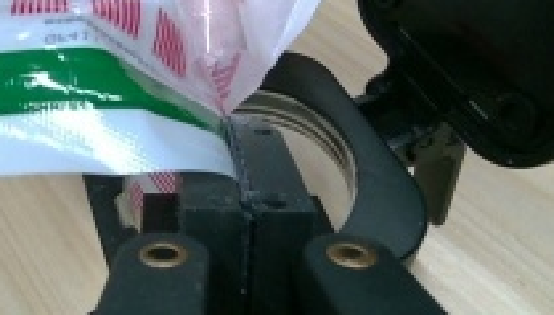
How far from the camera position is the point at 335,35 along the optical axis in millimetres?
297

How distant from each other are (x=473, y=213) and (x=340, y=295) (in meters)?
0.179

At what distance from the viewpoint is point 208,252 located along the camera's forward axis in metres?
0.073

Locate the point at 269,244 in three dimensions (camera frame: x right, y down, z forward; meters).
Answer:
(-0.001, 0.012, 0.081)

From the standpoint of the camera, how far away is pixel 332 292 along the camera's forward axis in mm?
68

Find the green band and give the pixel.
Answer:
[14,91]

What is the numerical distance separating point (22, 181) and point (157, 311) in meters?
0.203

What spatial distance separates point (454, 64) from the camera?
0.467 ft

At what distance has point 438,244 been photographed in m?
0.225

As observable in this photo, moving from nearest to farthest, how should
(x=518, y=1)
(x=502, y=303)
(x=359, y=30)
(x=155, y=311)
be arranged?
1. (x=155, y=311)
2. (x=518, y=1)
3. (x=502, y=303)
4. (x=359, y=30)

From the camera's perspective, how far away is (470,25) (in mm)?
135

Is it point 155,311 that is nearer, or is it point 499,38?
point 155,311

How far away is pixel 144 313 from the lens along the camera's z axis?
0.200 ft

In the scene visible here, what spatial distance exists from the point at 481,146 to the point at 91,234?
15.1cm

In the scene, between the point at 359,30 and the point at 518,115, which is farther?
the point at 359,30

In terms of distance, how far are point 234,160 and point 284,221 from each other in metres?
0.018

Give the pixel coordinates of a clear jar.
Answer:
(322, 138)

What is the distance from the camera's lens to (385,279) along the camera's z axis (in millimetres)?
71

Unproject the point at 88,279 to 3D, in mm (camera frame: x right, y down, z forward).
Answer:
(-71, 46, 212)
